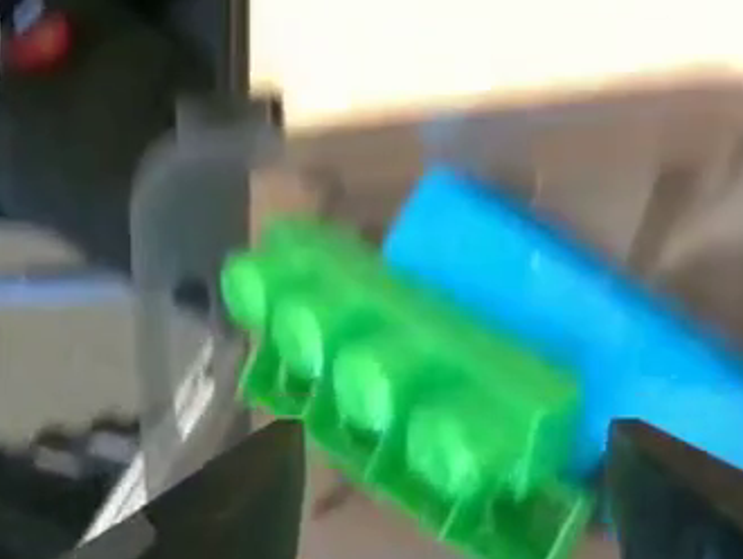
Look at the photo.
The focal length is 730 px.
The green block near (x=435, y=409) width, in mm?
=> 57
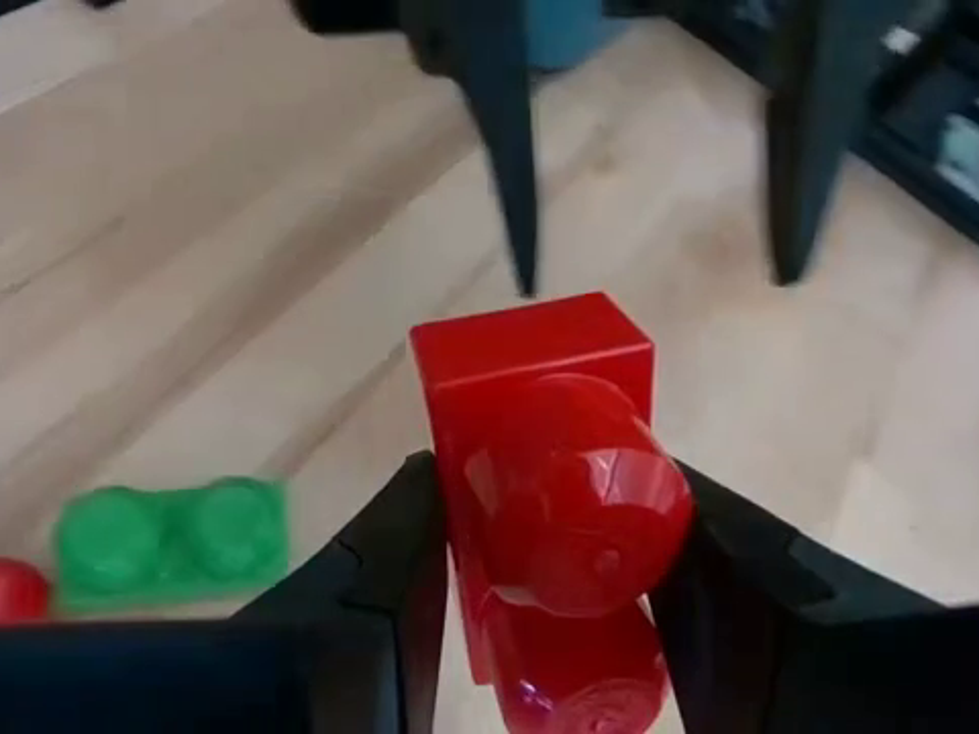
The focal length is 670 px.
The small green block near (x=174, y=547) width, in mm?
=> 31
